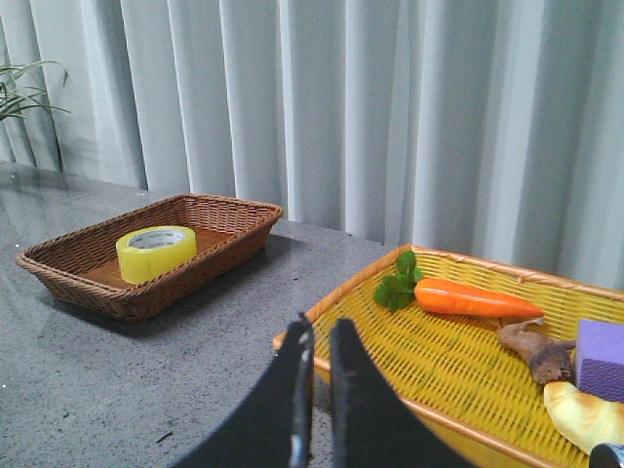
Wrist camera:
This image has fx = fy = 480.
What depth does the camera see point column 299, row 144 at in cm? A rough figure will do. Write numbers in words.
Eighty-nine centimetres.
Need depth of point column 328, row 120 from the camera. (in cm) A rough figure will do. Write numbers in words.
Eighty-seven centimetres.
What depth would a depth sensor at the camera report for point column 405, row 348 in cm? A rough figure will do. Write numbers in words.
Fifty-two centimetres.
In this picture, how far from the camera is point column 69, row 48 in cm? A rough figure will do. Write numbers in words.
One hundred seventeen centimetres.
What distance separates point column 350, row 309 from the camera in cm? A rough figure will do. Write numbers in words.
Fifty-four centimetres.
Report the depth value at point column 294, row 76. (in cm) A rough figure will do. Write numbers in words.
Eighty-four centimetres.
Estimate the real-world distance between point column 69, row 48 and point column 294, row 76. (in cm) A rough figure will do. Write numbers in words.
Sixty-seven centimetres.
Estimate the distance between the camera and point column 150, row 127. (in cm) A rough figure will do. Write numbers in words.
One hundred nine centimetres.
